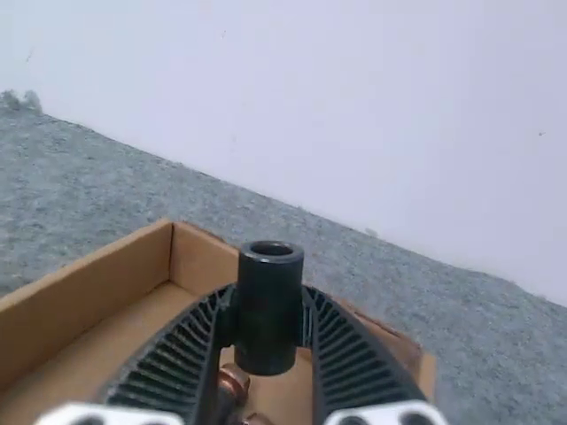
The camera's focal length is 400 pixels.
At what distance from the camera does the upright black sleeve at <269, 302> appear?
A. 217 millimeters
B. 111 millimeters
B
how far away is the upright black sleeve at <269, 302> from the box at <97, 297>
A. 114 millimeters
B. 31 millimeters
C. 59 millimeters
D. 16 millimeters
A
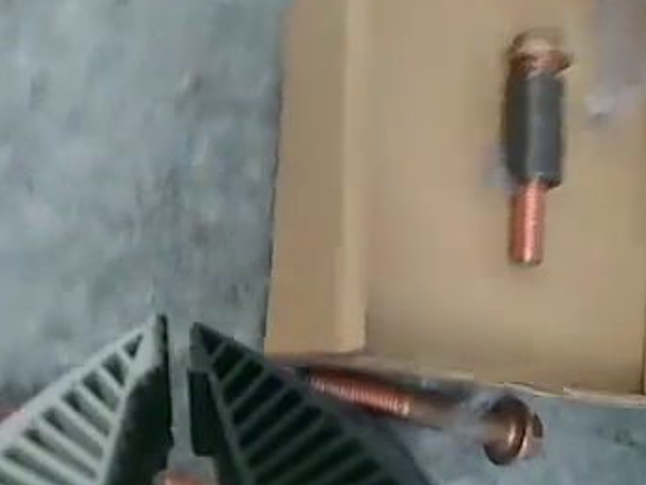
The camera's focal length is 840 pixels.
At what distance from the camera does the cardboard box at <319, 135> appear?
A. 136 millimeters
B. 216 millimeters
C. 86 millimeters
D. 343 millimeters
B
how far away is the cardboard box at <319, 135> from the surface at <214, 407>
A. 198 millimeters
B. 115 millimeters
B
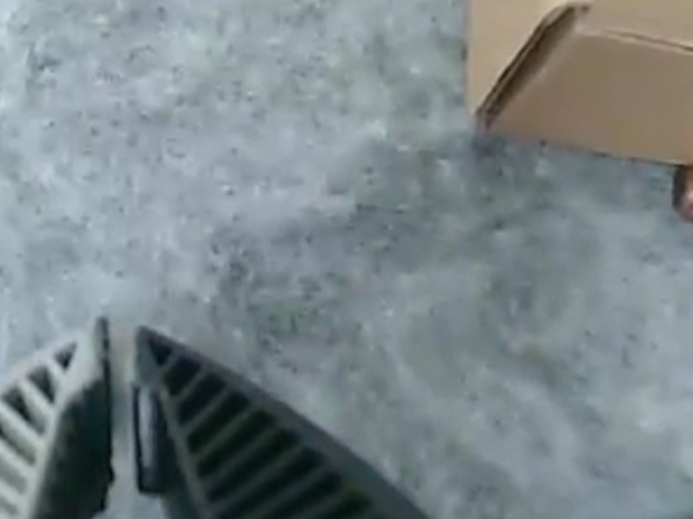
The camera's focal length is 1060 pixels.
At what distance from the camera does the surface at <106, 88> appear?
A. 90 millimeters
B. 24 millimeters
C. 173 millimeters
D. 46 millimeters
C
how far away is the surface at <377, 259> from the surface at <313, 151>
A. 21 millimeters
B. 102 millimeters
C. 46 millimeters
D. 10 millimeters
A
